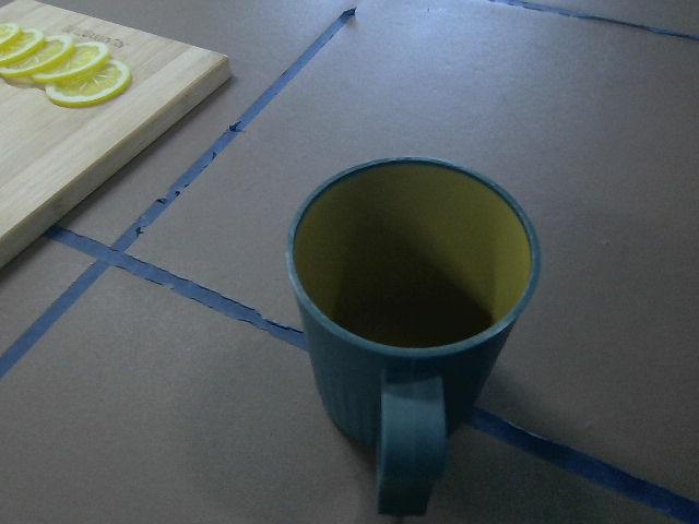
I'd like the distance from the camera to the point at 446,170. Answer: 19.0 cm.
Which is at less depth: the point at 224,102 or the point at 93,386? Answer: The point at 93,386.
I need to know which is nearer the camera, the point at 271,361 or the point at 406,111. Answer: The point at 271,361.
